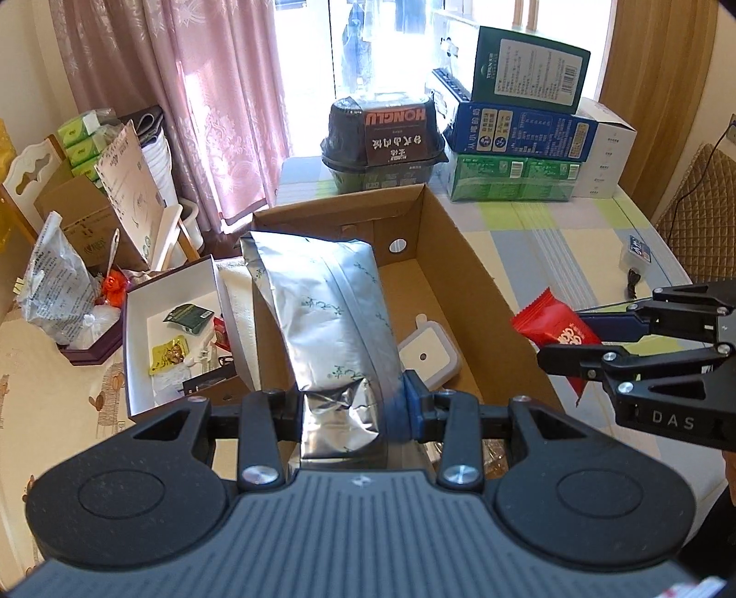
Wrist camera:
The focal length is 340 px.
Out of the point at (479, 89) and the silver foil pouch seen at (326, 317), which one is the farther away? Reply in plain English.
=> The point at (479, 89), by depth.
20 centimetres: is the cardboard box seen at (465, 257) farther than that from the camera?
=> Yes.
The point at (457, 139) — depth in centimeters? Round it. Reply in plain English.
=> 49 centimetres or so.
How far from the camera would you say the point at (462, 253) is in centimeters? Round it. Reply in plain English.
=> 34 centimetres from the camera.
